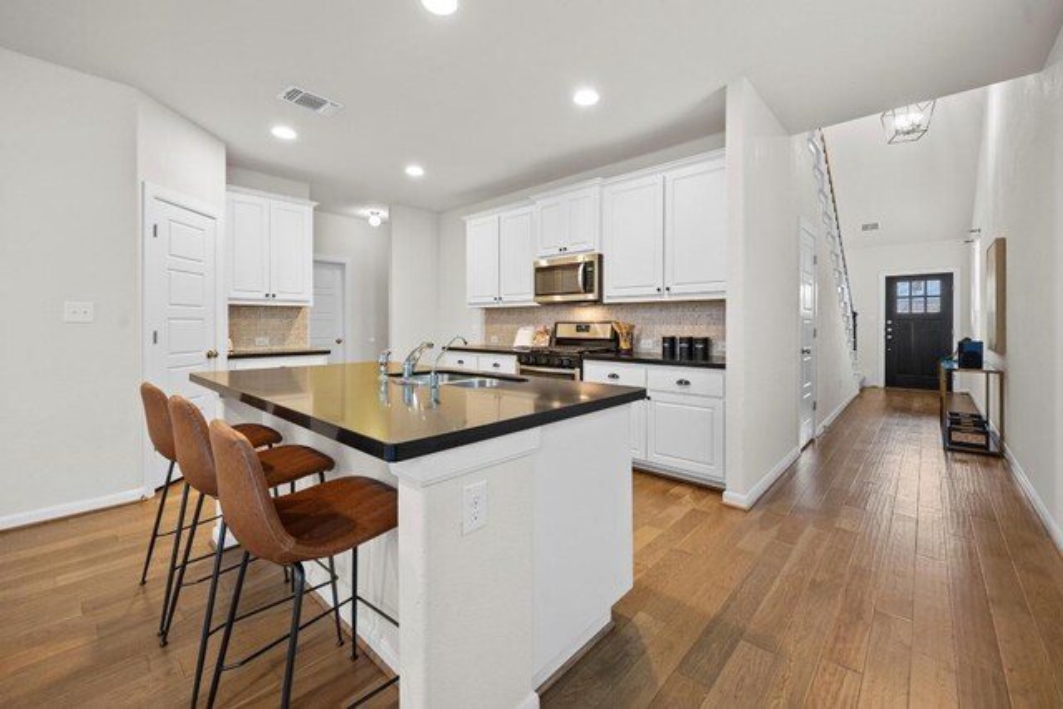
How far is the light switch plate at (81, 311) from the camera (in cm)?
299.2
